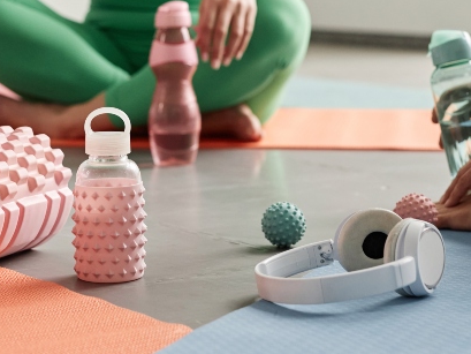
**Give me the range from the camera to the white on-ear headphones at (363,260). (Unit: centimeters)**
169.6 centimeters

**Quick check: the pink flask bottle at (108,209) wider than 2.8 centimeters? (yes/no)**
yes

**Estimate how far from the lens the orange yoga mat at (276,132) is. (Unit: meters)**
2.876 meters

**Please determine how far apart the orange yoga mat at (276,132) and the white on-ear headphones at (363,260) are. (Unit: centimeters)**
118.4 centimeters

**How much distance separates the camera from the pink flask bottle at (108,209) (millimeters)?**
1732 millimeters

